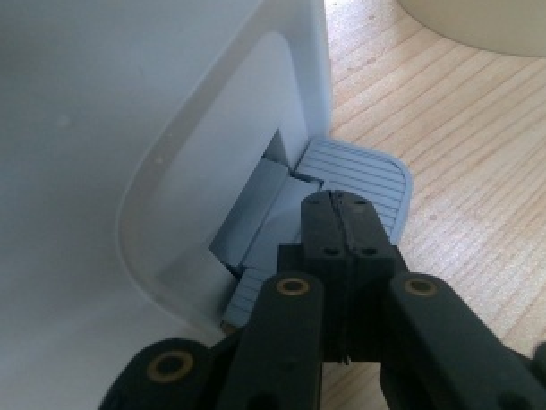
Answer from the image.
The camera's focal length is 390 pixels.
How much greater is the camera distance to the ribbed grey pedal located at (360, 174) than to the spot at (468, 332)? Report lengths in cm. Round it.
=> 7cm.
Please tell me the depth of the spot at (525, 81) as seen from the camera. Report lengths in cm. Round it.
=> 14cm.
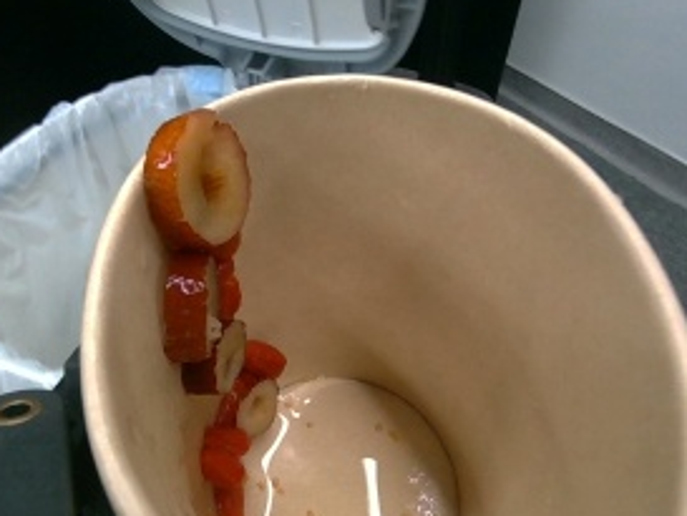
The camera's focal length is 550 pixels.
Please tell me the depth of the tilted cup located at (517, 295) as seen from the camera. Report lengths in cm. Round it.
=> 10cm.
